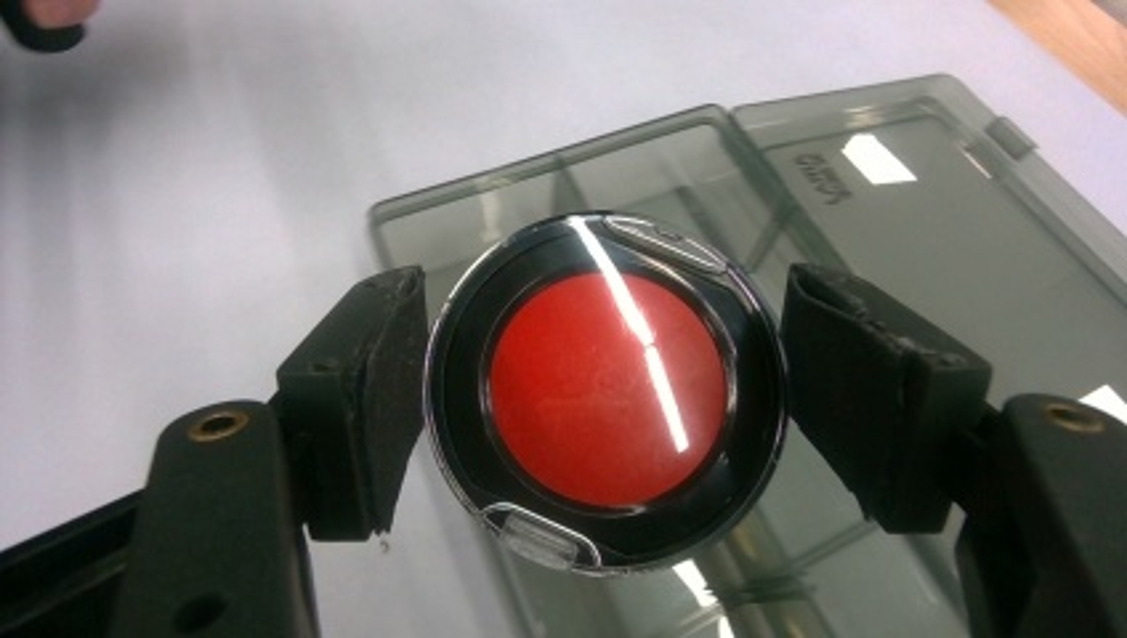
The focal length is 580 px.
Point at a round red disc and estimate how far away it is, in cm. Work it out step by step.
Pixel: (607, 389)
Edges: (490, 390), (724, 390)
Apparent span = 724 − 490 = 234 px
True span ≈ 3.5 cm
Distance from the camera = focal length × true span / apparent span = 580 × 3.5 / 234 = 8.7 cm
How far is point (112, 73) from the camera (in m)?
0.262
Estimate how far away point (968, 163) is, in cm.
25.6
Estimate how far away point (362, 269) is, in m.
0.218
